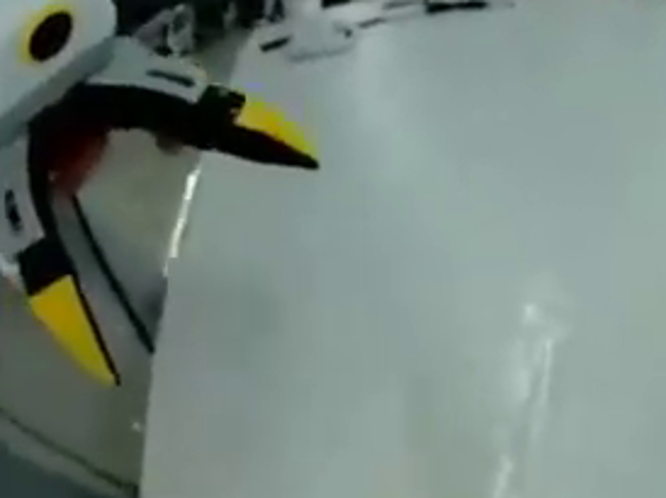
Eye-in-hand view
Checking point column 307, row 127 against point column 285, row 445, the farther from the camera turns out to be point column 307, row 127.
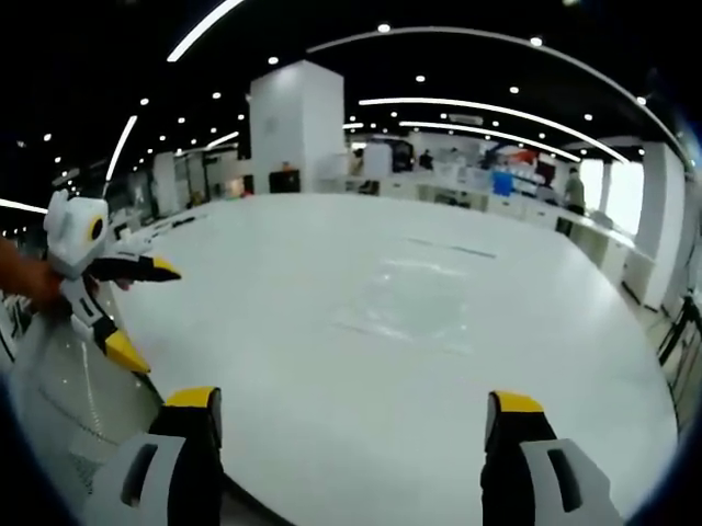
Checking point column 298, row 421 against point column 206, row 181, the farther from the camera turns out to be point column 206, row 181.
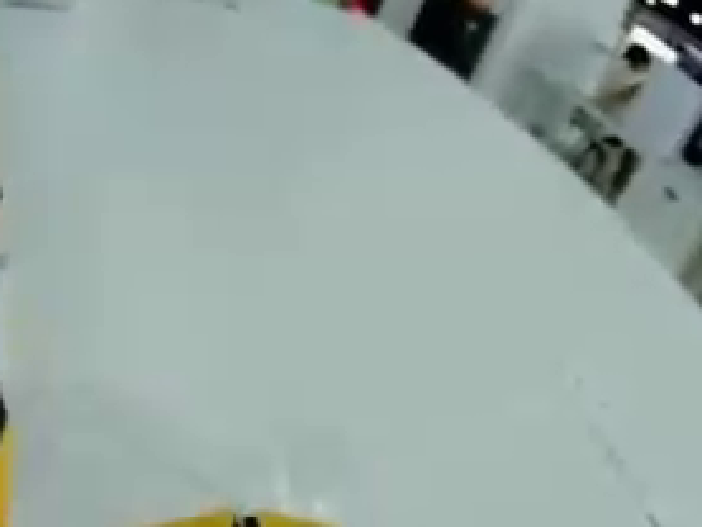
Checking point column 158, row 361 against point column 655, row 196, the farther from the camera turns out to be point column 655, row 196.
